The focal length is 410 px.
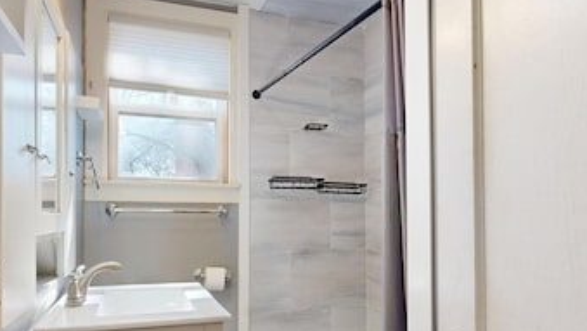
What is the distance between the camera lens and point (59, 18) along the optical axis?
1.68m

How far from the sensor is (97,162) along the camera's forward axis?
93.2 inches

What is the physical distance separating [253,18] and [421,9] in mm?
2068

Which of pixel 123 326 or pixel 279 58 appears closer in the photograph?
pixel 123 326

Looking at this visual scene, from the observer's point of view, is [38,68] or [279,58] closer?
[38,68]

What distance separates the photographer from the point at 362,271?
9.38ft

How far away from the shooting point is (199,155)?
8.77 ft

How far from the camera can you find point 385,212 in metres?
1.24

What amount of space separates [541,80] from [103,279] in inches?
93.2

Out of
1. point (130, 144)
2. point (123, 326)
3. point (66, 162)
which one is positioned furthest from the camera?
point (130, 144)

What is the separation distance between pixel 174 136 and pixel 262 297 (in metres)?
1.20

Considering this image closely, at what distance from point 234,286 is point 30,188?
1.61 m

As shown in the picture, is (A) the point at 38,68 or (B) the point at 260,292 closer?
(A) the point at 38,68

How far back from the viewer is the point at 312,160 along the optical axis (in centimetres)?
283

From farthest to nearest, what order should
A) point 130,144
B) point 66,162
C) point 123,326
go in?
1. point 130,144
2. point 66,162
3. point 123,326

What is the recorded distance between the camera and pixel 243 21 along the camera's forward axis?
278 centimetres

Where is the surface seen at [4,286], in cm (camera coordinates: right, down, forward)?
(-69, 29, 90)

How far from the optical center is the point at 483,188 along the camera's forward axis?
0.73 m

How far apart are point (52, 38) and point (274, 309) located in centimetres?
194

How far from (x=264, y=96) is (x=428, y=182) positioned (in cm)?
201

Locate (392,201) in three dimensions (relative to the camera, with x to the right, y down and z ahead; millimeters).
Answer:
(291, 116, 1238)

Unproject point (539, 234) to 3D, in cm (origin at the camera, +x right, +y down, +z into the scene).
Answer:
(37, 11, 63)

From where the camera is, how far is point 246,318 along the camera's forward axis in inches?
98.7
